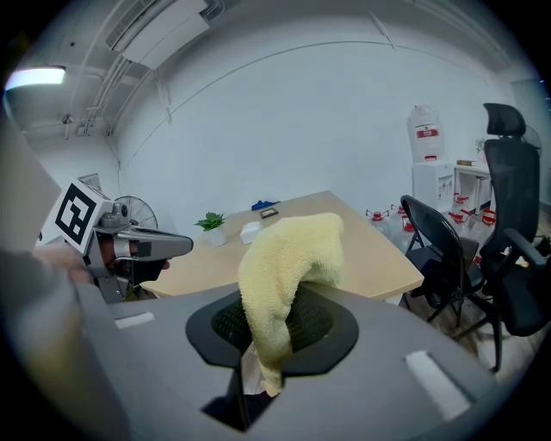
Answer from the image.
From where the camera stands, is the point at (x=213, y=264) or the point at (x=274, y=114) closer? The point at (x=213, y=264).
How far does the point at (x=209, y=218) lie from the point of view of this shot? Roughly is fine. Approx. 597 mm.
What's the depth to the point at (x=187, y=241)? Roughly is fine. Approx. 162 mm.
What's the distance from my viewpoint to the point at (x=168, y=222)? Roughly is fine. Approx. 1565 mm.
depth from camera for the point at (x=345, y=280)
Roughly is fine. Approx. 227 mm.
